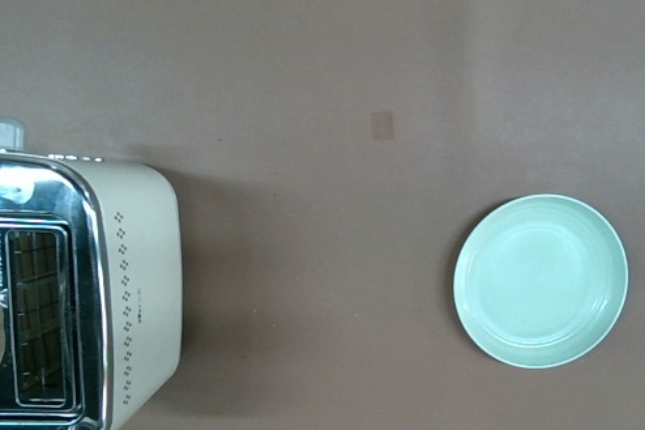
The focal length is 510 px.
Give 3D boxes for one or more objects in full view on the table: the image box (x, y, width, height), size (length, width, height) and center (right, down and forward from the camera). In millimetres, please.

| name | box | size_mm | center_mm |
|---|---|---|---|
| light green plate | [453, 195, 175, 174] | [194, 192, 18] | [246, 75, 547] |

